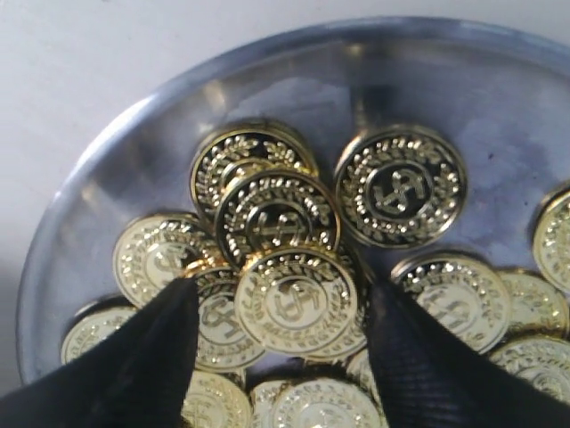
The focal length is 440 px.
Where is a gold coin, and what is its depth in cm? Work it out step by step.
Location: (401, 178)
Endpoints: (336, 186), (466, 186)
Apparent size = 466 − 336 = 130 px
Physical size ≈ 3.3 cm
Distance from the camera = focal length × physical size ÷ apparent size = 440 × 3.3 ÷ 130 = 11.2 cm
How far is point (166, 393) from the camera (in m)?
0.093
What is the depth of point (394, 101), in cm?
10.8
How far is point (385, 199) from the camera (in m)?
0.116
